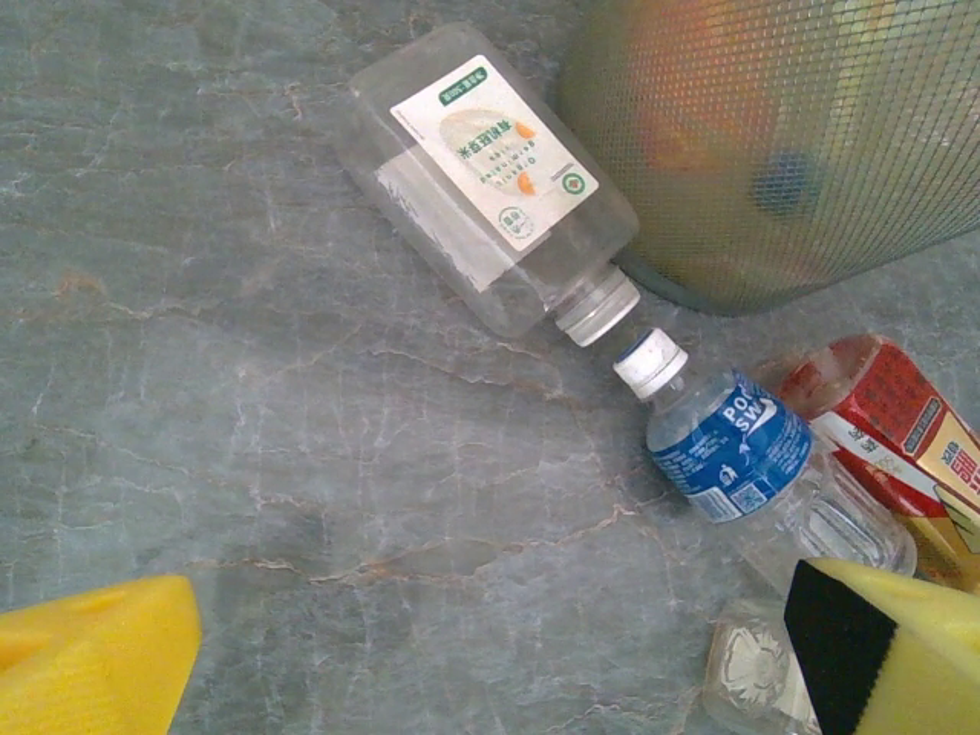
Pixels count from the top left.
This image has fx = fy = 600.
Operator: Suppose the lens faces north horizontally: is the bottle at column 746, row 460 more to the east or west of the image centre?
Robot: East
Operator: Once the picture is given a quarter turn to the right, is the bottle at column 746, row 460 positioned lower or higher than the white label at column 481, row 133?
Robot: Lower
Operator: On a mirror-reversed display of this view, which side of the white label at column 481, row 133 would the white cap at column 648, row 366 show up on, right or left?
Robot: Left
